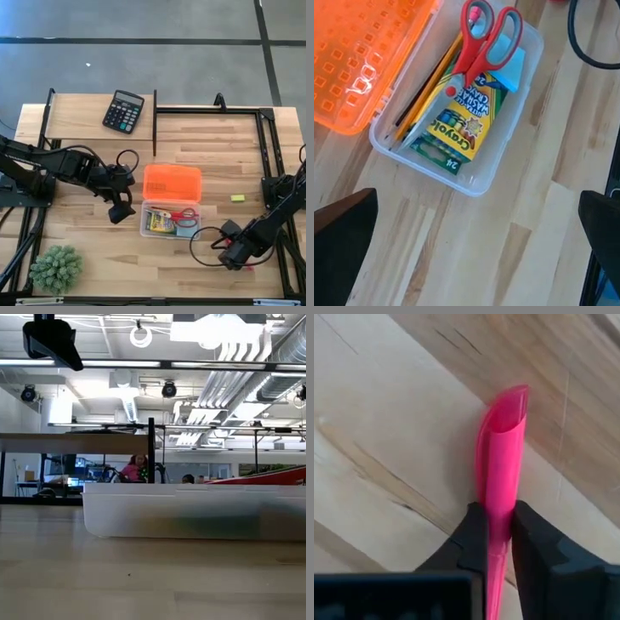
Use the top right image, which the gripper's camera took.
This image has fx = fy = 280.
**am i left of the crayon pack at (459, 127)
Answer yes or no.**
No

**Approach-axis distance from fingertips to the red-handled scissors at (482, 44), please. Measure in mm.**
Roughly 219mm

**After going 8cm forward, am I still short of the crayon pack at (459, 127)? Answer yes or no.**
Yes

